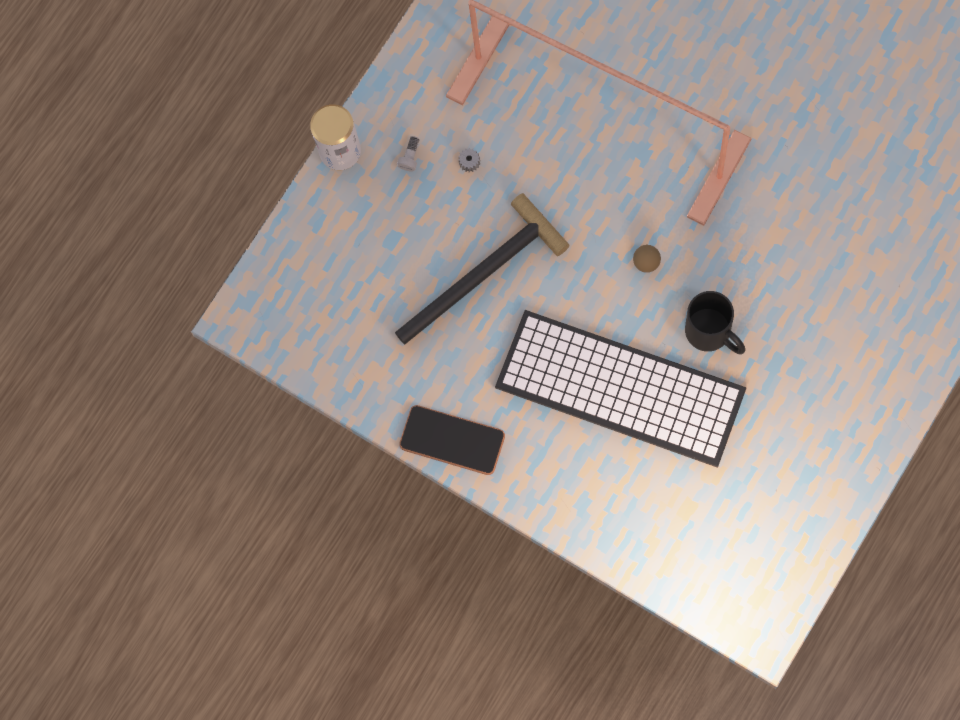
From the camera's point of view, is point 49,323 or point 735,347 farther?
point 49,323

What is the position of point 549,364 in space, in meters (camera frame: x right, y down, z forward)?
(0.106, 0.007, 3.399)

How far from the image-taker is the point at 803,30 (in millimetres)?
3532

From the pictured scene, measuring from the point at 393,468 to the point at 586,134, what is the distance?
3.154ft

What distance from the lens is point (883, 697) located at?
4.060 meters

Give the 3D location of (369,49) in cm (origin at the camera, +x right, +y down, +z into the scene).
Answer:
(-21.9, -61.6, 443.6)

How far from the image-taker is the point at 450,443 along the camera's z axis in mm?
3381

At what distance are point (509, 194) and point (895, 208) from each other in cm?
59.7

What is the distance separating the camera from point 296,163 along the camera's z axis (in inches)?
172.51

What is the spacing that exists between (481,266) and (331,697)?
3.472 ft

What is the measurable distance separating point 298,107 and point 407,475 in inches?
30.56

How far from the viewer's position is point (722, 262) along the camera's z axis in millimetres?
3441

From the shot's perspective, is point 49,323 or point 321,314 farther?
point 49,323

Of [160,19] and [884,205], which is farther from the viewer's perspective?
[160,19]

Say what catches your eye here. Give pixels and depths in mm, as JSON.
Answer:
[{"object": "hammer", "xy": [489, 266], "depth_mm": 3432}, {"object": "gear", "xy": [471, 163], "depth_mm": 3483}]

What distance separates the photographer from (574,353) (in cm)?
339.8

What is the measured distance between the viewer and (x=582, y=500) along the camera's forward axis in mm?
3357

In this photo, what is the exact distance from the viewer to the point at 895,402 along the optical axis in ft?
11.060
